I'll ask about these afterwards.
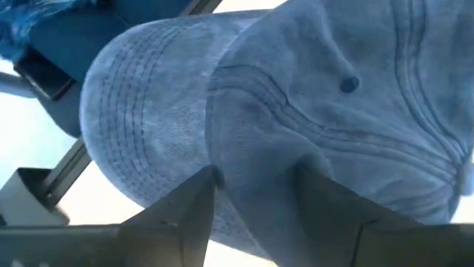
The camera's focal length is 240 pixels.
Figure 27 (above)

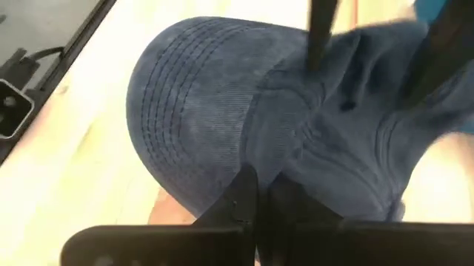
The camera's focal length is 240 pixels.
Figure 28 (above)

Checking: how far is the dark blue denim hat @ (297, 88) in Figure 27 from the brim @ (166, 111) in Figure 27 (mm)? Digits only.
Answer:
58
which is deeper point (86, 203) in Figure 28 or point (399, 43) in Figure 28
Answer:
point (86, 203) in Figure 28
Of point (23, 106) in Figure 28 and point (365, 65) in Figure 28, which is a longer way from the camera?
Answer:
point (23, 106) in Figure 28
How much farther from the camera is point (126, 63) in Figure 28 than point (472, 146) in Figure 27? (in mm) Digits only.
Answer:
174
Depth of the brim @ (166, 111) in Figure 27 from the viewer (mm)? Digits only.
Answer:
107
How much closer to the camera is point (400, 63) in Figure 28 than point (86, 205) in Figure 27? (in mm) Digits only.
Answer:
51
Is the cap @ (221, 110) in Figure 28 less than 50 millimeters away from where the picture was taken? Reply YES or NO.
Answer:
NO
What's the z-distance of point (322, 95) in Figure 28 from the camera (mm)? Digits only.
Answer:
106
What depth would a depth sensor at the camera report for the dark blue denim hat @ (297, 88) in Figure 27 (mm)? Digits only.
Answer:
101
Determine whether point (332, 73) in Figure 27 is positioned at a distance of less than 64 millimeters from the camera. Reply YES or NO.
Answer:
NO
